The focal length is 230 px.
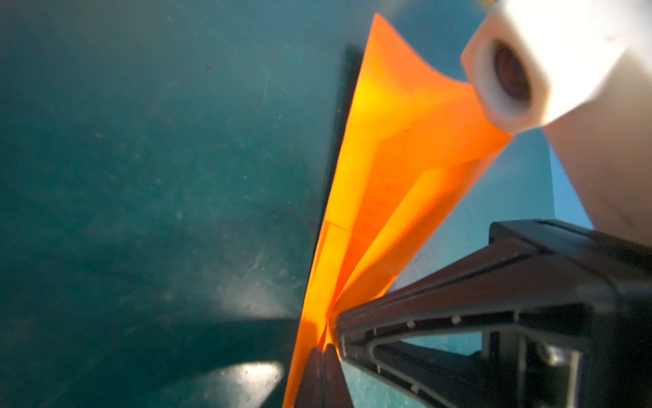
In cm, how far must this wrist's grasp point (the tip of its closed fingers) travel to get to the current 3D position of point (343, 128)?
9.2

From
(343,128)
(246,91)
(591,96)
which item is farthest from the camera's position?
(343,128)

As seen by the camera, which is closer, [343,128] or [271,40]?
[271,40]

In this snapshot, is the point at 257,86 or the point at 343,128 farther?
the point at 343,128

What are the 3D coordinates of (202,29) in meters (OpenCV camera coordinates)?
(-0.040, -0.058, 0.075)

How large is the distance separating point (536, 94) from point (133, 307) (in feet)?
0.392

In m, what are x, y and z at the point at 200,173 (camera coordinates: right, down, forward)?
(-0.040, -0.013, 0.074)

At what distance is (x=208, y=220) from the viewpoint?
0.075 metres

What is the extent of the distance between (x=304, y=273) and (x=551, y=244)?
8.8 cm

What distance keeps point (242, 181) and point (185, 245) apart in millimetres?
27

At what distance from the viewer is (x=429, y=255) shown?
0.482 feet

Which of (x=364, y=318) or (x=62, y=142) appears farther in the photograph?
(x=364, y=318)

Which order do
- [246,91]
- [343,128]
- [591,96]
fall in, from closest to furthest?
[591,96] → [246,91] → [343,128]

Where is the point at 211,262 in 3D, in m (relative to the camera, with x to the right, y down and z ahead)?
(-0.037, 0.014, 0.075)

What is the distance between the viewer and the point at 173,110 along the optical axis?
0.070 m

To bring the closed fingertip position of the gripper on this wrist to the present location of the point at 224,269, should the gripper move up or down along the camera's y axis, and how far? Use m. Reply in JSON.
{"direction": "up", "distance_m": 0.034}

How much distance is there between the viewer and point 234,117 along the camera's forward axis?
0.263 ft

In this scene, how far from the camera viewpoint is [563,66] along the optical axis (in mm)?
51

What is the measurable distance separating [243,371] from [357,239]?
0.068m

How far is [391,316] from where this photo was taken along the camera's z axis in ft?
0.274

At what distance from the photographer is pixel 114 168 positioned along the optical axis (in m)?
0.062

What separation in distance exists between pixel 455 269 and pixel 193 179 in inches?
3.85

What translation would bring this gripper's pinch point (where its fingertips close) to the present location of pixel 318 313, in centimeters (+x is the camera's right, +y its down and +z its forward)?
(-0.1, -1.1, 0.5)

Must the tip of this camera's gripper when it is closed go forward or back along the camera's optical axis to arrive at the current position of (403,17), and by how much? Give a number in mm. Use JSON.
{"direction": "forward", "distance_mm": 46}

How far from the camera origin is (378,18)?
0.125 metres

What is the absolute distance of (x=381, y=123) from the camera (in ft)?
0.392

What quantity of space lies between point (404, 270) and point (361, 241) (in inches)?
1.50
